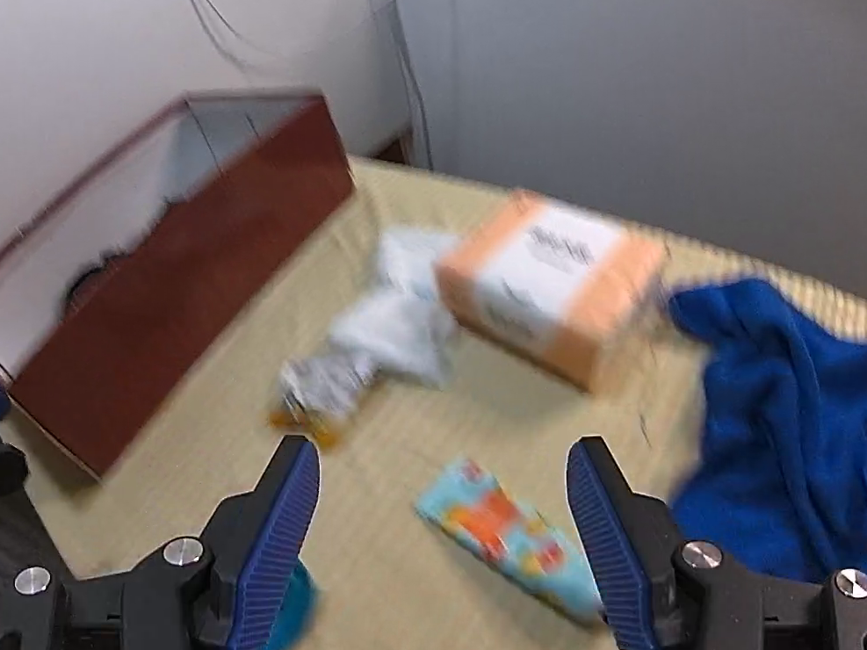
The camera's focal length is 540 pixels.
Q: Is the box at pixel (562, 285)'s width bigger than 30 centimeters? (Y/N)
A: N.
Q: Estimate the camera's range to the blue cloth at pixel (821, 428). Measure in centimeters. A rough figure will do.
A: About 22 centimeters.
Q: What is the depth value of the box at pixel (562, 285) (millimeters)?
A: About 277 millimeters.
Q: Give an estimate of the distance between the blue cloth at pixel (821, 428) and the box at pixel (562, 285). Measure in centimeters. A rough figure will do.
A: About 16 centimeters.
